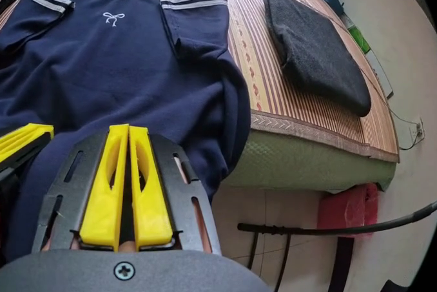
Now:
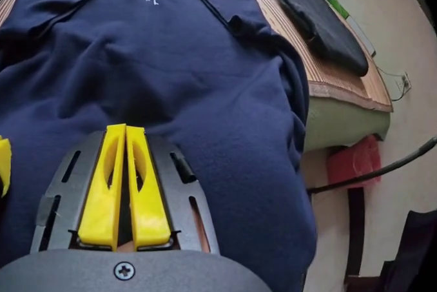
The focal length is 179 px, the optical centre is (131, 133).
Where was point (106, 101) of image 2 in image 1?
[37, 109]
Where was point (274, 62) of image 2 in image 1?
[209, 89]
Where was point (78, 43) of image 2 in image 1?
[36, 60]
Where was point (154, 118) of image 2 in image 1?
[64, 126]
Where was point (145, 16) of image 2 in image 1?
[98, 37]
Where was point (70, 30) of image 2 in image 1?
[34, 49]
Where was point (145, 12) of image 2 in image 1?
[100, 33]
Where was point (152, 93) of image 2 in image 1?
[68, 107]
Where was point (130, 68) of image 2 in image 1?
[60, 86]
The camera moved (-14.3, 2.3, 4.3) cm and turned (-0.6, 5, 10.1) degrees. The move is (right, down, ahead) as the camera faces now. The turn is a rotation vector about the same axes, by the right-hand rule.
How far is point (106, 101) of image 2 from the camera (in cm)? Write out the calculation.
Match in image 1: (37, 109)
Lens distortion: too large to triangulate
Estimated depth ~ 19.5 cm
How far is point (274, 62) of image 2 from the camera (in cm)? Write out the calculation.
Match in image 1: (209, 89)
Lens distortion: too large to triangulate
Estimated depth ~ 20.7 cm
